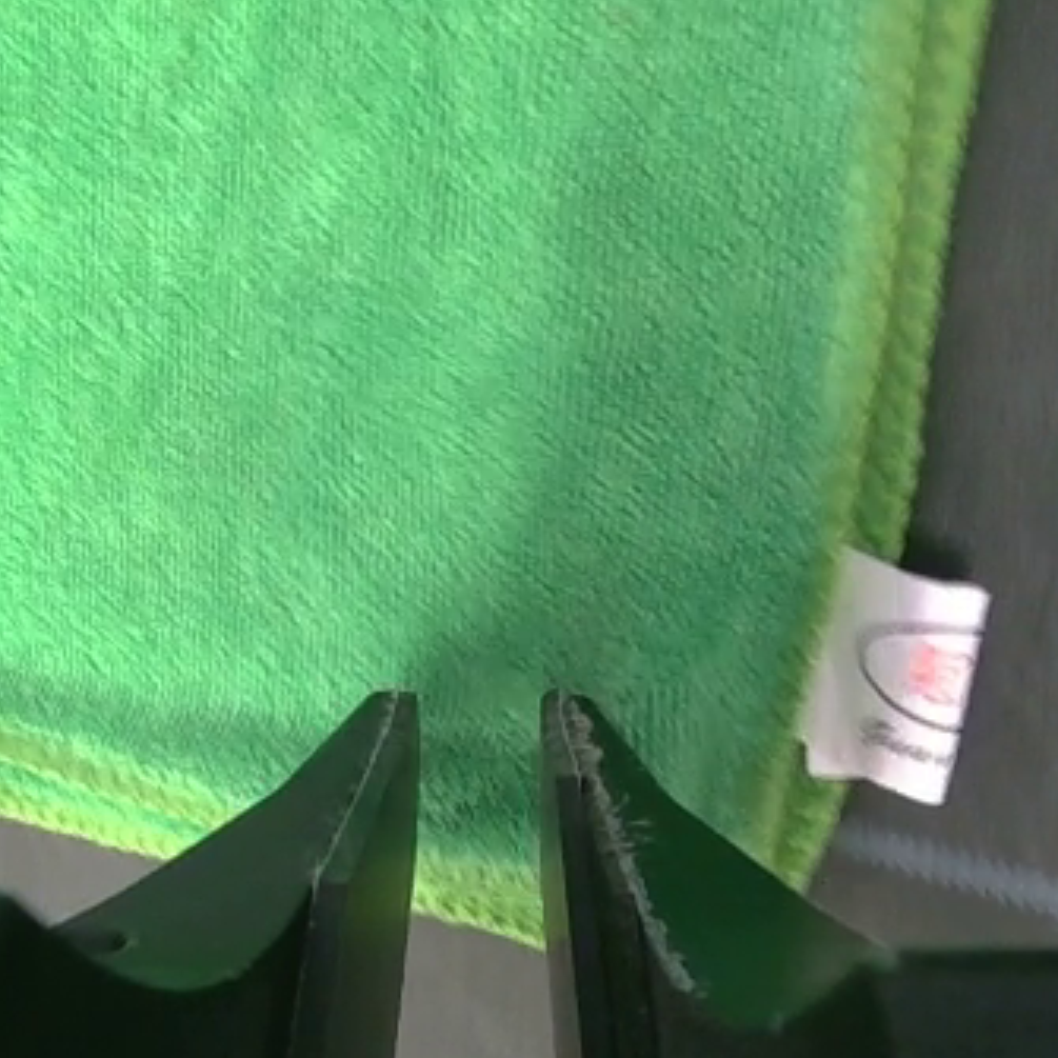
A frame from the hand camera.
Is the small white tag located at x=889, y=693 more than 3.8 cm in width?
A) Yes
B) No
B
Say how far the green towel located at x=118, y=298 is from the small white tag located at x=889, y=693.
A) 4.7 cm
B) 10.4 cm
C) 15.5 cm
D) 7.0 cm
B
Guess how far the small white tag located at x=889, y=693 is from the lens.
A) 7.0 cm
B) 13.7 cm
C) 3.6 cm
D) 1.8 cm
B
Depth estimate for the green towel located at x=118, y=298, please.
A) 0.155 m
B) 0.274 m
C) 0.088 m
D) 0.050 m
A
